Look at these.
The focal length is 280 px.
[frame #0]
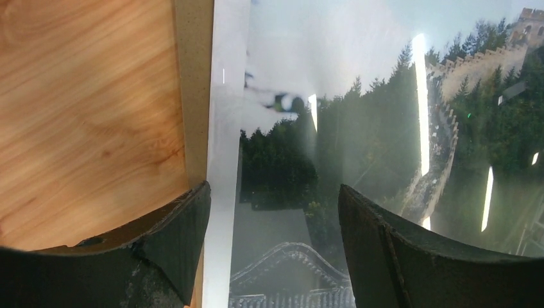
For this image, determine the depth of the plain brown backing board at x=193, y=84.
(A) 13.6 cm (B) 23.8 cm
(A)
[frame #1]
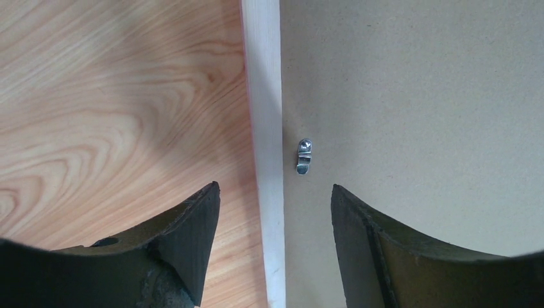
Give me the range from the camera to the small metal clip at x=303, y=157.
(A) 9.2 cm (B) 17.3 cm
(B)
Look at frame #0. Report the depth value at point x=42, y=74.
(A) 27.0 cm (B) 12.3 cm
(B)
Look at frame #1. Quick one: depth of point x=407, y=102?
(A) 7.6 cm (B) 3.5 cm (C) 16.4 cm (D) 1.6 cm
(C)
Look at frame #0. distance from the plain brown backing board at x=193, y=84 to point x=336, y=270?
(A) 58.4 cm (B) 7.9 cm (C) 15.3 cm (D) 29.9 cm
(C)
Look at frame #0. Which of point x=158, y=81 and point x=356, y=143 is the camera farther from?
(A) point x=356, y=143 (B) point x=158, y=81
(A)
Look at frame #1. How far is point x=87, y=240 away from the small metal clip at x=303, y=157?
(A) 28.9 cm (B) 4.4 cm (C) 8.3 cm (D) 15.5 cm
(D)
